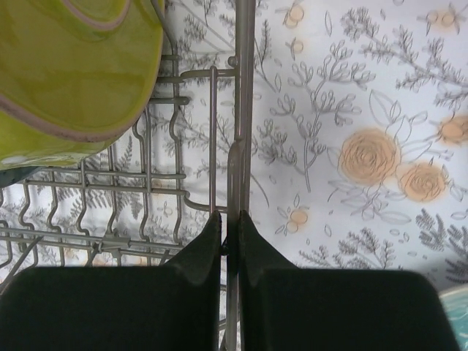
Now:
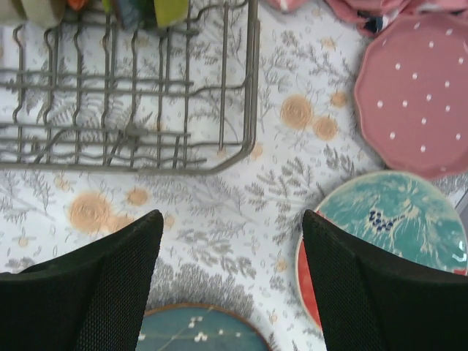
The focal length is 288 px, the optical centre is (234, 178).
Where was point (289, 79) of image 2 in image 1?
[356, 101]
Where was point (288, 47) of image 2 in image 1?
[356, 43]
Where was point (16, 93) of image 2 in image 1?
hidden
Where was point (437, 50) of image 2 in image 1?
out of view
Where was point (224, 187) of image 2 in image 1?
hidden
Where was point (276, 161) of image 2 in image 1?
[330, 232]
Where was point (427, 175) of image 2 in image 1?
out of view
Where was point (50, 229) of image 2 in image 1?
hidden
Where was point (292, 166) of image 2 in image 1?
[356, 240]
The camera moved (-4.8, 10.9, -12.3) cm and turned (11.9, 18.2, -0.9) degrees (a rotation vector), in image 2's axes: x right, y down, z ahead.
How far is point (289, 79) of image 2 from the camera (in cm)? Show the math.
Match in image 1: (356, 101)
Lens distortion: small
Without the rotation = (356, 101) rotated by (-11.9, -18.2, 0.9) degrees = (256, 167)
Shift in y = 167 - 79 = 88 px
Pixels from centre = 167 - 178 = -11 px
Depth = (focal length × move down - pixels from centre × move ahead) / shift = (288 × 10.9 - (-11) × (-12.3)) / 88 = (3139.2 - 135.3) / 88 = 3003.9 / 88 = 34.1 cm
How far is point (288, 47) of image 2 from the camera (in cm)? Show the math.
Match in image 1: (356, 43)
Lens distortion: small
Without the rotation = (356, 43) rotated by (-11.9, -18.2, 0.9) degrees = (255, 119)
Shift in y = 119 - 47 = 72 px
Pixels from centre = 119 - 178 = -59 px
Depth = (focal length × move down - pixels from centre × move ahead) / shift = (288 × 10.9 - (-59) × (-12.3)) / 72 = (3139.2 - 725.7) / 72 = 2413.5 / 72 = 33.5 cm
